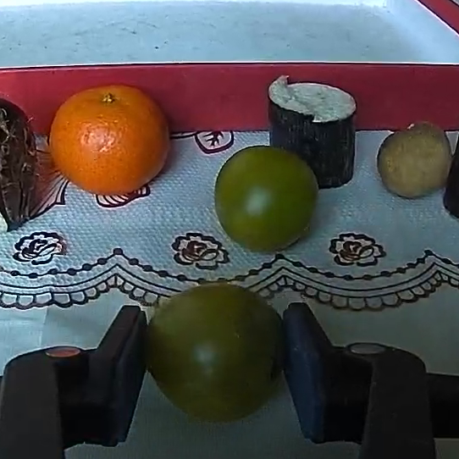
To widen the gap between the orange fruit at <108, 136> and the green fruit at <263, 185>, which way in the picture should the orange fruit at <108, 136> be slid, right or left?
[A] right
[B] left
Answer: [B] left
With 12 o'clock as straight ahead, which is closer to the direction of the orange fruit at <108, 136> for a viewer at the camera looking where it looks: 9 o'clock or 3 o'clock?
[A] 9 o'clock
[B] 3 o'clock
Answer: [A] 9 o'clock
